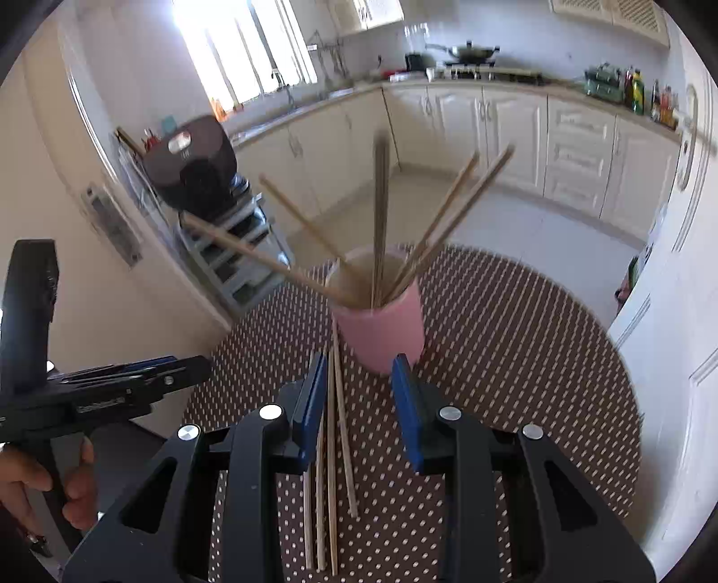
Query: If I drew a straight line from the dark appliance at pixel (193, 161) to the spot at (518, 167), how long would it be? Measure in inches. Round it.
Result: 65 inches.
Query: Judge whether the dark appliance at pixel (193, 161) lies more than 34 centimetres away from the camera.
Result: Yes.
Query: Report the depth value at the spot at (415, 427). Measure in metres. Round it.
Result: 0.07 metres.
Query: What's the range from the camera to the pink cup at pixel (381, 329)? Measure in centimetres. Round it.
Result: 22 centimetres.
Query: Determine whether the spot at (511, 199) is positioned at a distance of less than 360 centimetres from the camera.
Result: Yes.
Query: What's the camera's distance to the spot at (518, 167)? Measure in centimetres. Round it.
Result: 134 centimetres.
